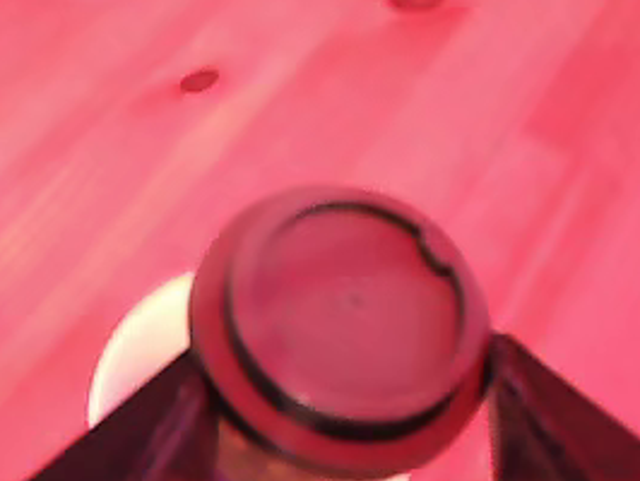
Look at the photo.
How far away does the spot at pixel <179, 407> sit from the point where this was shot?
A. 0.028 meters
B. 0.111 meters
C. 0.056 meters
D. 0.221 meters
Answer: B.
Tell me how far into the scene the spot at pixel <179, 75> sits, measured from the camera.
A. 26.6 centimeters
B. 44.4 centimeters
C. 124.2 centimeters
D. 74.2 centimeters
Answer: B.
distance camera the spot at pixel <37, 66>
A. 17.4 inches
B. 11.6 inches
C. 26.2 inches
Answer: A.
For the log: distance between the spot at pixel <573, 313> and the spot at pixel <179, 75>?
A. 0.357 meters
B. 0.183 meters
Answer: B.
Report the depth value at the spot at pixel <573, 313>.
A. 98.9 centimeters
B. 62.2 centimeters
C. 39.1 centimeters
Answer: C.
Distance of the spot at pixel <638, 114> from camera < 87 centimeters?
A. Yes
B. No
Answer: A.
